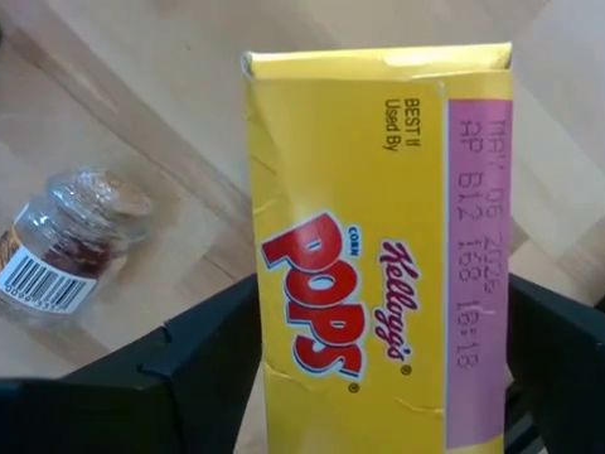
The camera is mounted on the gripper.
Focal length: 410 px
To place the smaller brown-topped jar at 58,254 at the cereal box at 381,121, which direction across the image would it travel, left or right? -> Right
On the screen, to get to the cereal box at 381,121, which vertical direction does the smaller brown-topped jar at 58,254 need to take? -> Up
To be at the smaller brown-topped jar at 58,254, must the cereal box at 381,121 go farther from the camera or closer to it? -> Farther
